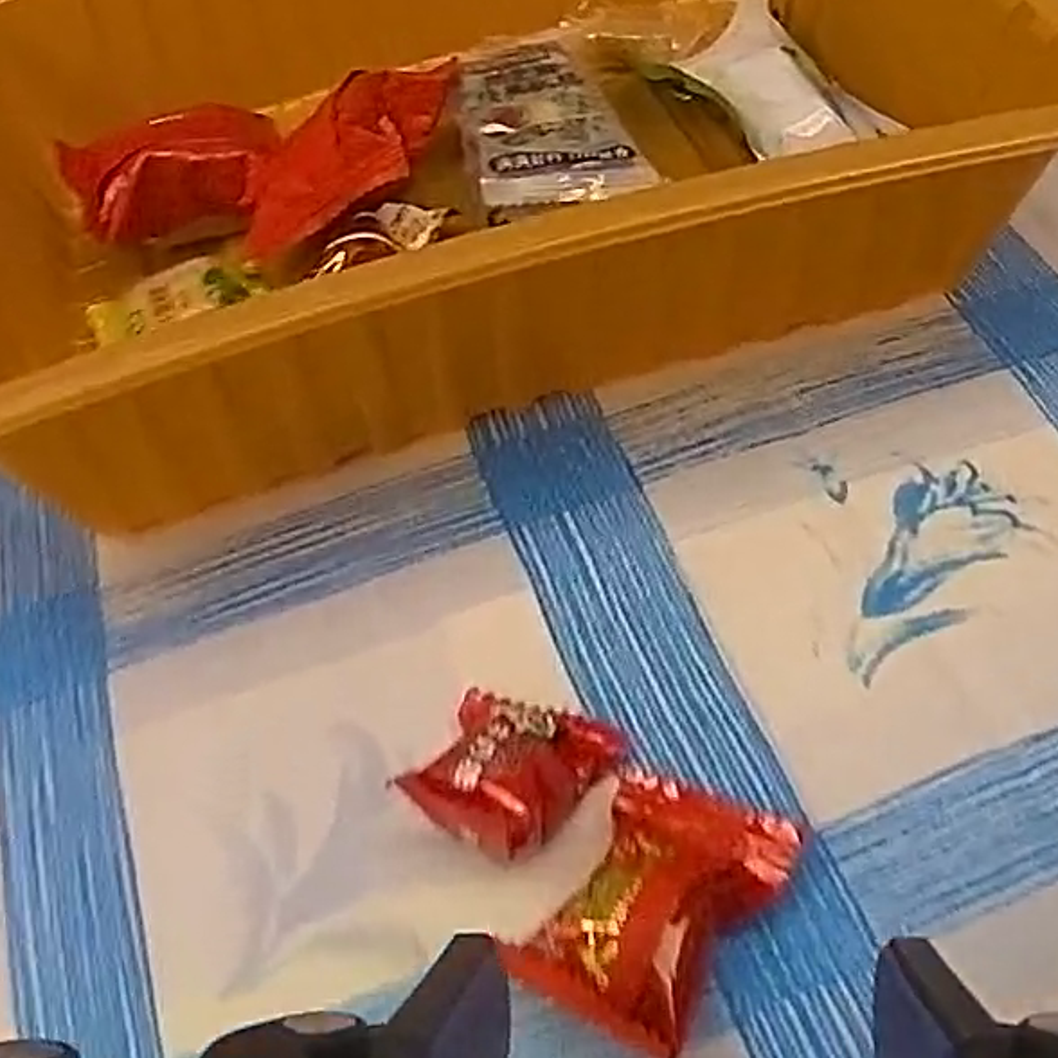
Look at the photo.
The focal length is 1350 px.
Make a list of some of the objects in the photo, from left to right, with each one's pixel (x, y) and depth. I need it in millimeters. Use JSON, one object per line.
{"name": "red candy", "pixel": [193, 171], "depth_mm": 311}
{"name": "red candy", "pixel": [366, 137], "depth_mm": 299}
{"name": "red candy", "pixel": [515, 772], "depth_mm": 213}
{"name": "clear plastic packet", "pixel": [540, 132], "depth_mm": 315}

